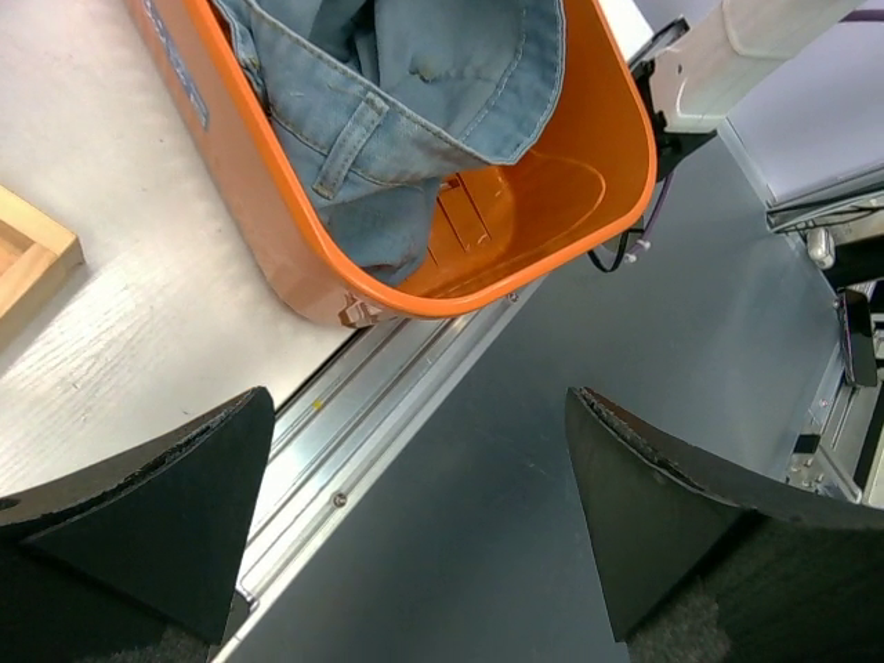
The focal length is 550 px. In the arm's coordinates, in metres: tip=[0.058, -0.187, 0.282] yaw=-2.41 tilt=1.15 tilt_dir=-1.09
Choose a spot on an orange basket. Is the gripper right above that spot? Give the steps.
Orange basket: pixel (511, 224)
Where the gripper would land: (243, 427)
Error right in the image ≈ 0.216 m
Error up in the image ≈ 0.189 m
Image right, in the arm's axes = (cos(yaw), sin(yaw)) = (cos(-2.41), sin(-2.41)) = (-0.744, -0.668)
Image up, in the arm's axes = (-sin(yaw), cos(yaw)) = (0.668, -0.744)
Move = error right × image right + error up × image up = 0.216 × (-0.744, -0.668) + 0.189 × (0.668, -0.744) = (-0.034, -0.285) m
New position = tip + move = (0.058, -0.187) + (-0.034, -0.285) = (0.024, -0.472) m
Length of the move = √((-0.034)² + (-0.285)²) = 0.287 m
Lined up (within 0.02 m)? 0.287 ≥ 0.02, so no
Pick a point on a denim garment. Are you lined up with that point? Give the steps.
Denim garment: pixel (394, 125)
Where the gripper would land: (243, 427)
Error right in the image ≈ 0.028 m
Error up in the image ≈ 0.144 m
Image right, in the arm's axes = (cos(yaw), sin(yaw)) = (cos(-2.41), sin(-2.41)) = (-0.744, -0.668)
Image up, in the arm's axes = (-sin(yaw), cos(yaw)) = (0.668, -0.744)
Move = error right × image right + error up × image up = 0.028 × (-0.744, -0.668) + 0.144 × (0.668, -0.744) = (0.075, -0.126) m
New position = tip + move = (0.058, -0.187) + (0.075, -0.126) = (0.133, -0.313) m
Length of the move = √(0.075² + (-0.126)²) = 0.147 m
Lined up (within 0.02 m)? 0.147 ≥ 0.02, so no
